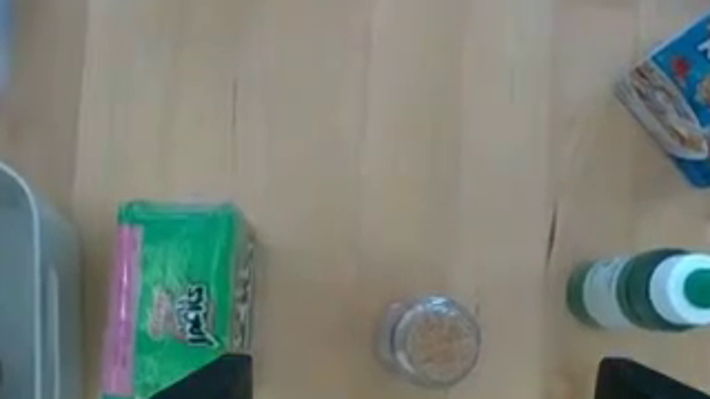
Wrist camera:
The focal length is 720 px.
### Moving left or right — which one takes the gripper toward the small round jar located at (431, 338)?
right

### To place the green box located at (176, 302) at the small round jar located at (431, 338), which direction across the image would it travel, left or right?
right

